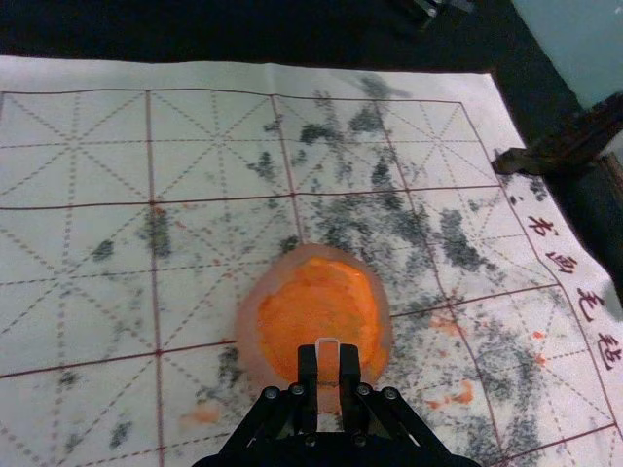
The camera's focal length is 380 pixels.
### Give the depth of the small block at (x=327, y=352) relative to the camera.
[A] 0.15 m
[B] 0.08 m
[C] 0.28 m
A

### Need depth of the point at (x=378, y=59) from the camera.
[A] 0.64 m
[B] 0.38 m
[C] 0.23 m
B

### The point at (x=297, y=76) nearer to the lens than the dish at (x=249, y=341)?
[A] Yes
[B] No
B

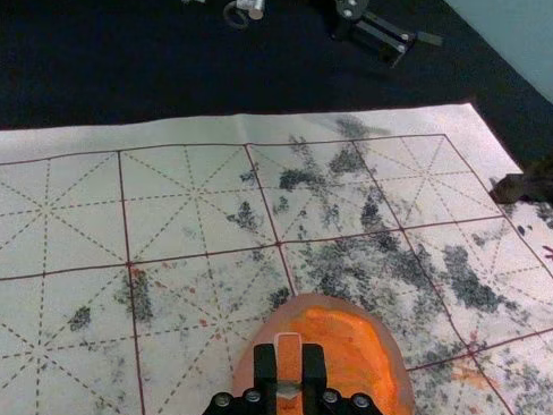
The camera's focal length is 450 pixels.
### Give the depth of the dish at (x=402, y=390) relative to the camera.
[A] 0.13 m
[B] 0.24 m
B

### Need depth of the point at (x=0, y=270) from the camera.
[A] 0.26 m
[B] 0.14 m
A

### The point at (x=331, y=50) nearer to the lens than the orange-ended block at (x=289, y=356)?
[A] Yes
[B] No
B

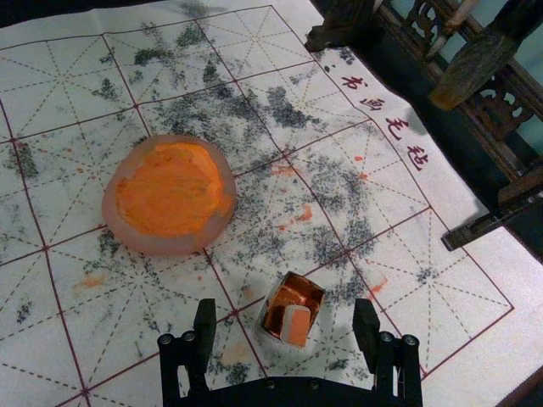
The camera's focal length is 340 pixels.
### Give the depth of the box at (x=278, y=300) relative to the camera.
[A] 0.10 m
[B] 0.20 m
B

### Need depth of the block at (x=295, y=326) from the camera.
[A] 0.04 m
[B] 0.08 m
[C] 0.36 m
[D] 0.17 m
D

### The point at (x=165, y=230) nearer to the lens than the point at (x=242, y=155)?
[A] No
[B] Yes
B

